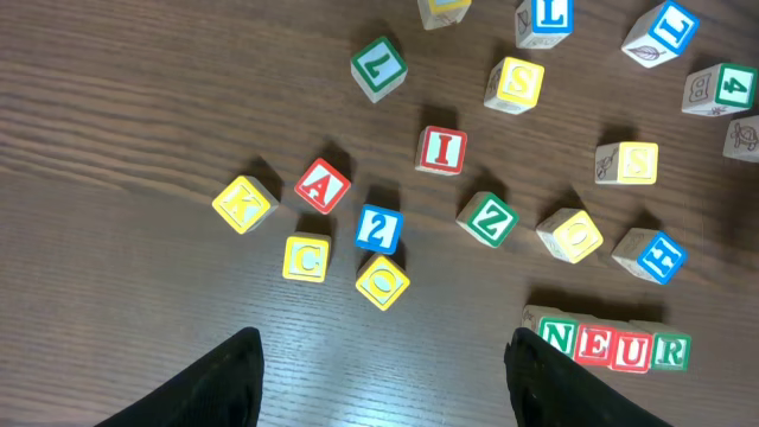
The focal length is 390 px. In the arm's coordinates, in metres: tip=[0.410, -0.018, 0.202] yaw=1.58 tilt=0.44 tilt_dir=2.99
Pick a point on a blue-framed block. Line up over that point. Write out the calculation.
Blue-framed block: at (370, 243)
Going straight down, the gripper lands at: (360, 249)
Offset right in the image ≈ 0.006 m
Offset up in the image ≈ 0.009 m
Image right, in the arm's axes = (cos(yaw), sin(yaw)) = (cos(1.58), sin(1.58)) = (-0.009, 1.000)
Image up, in the arm's axes = (-sin(yaw), cos(yaw)) = (-1.000, -0.009)
Move = offset right × image right + offset up × image up = 0.006 × (-0.009, 1.000) + 0.009 × (-1.000, -0.009) = (-0.009, 0.006) m
Goal = tip + move = (0.410, -0.018) + (-0.009, 0.006) = (0.401, -0.012) m
Length of the move = √((-0.009)² + 0.006²) = 0.011 m
Lined up before moving (within 0.02 m)? 0.011 < 0.02, so yes
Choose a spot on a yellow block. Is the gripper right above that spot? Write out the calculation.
Yellow block: at (383, 282)
Going straight down, the gripper lands at: (360, 249)
Offset right in the image ≈ 0.016 m
Offset up in the image ≈ -0.019 m
Image right, in the arm's axes = (cos(yaw), sin(yaw)) = (cos(1.58), sin(1.58)) = (-0.009, 1.000)
Image up, in the arm's axes = (-sin(yaw), cos(yaw)) = (-1.000, -0.009)
Move = offset right × image right + offset up × image up = 0.016 × (-0.009, 1.000) + (-0.019) × (-1.000, -0.009) = (0.019, 0.016) m
Goal = tip + move = (0.410, -0.018) + (0.019, 0.016) = (0.429, -0.002) m
Length of the move = √(0.019² + 0.016²) = 0.025 m
Lined up (within 0.02 m)? 0.025 ≥ 0.02, so no
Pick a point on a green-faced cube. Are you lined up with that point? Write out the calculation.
Green-faced cube: at (377, 65)
Going straight down, the gripper lands at: (360, 249)
Offset right in the image ≈ 0.009 m
Offset up in the image ≈ 0.133 m
Image right, in the arm's axes = (cos(yaw), sin(yaw)) = (cos(1.58), sin(1.58)) = (-0.009, 1.000)
Image up, in the arm's axes = (-sin(yaw), cos(yaw)) = (-1.000, -0.009)
Move = offset right × image right + offset up × image up = 0.009 × (-0.009, 1.000) + 0.133 × (-1.000, -0.009) = (-0.133, 0.008) m
Goal = tip + move = (0.410, -0.018) + (-0.133, 0.008) = (0.277, -0.010) m
Length of the move = √((-0.133)² + 0.008²) = 0.133 m
Lined up (within 0.02 m)? 0.133 ≥ 0.02, so no
